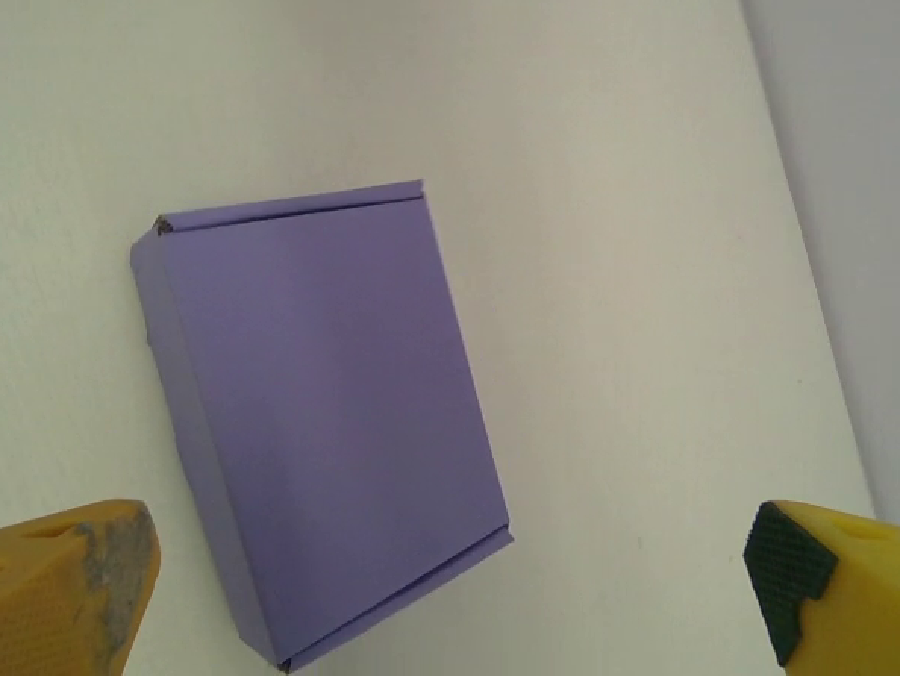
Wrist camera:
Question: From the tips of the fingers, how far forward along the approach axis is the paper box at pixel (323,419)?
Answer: 0.095 m

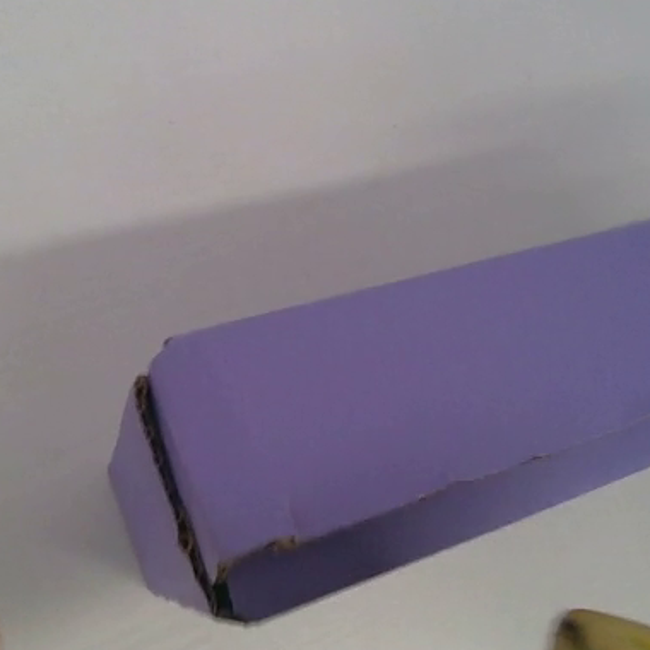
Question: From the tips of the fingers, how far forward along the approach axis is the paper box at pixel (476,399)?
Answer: 0.042 m

